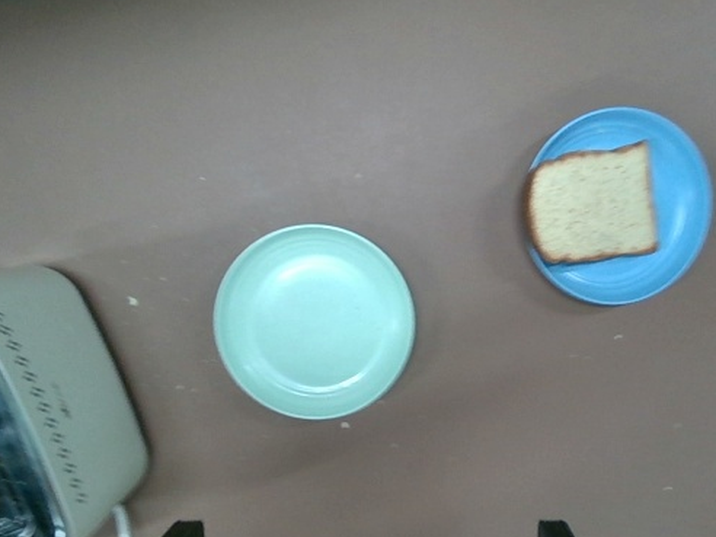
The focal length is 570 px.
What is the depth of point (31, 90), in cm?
54.2
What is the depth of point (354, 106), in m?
0.56
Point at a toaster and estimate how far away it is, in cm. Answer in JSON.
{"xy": [41, 437], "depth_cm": 42.6}
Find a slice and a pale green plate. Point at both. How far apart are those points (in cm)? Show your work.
Slice: at (590, 211), depth: about 55.9 cm
Pale green plate: at (315, 306), depth: about 58.5 cm
Difference in the image plane: about 29.3 cm
Depth difference = 58.5 - 55.9 = 2.6 cm
Distance = sqrt(difference in the image plane^2 + depth difference^2) = sqrt(29.3^2 + 2.6^2) = 29.4 cm
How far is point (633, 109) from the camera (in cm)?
56.1
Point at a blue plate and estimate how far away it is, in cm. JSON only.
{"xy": [623, 280], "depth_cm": 59.3}
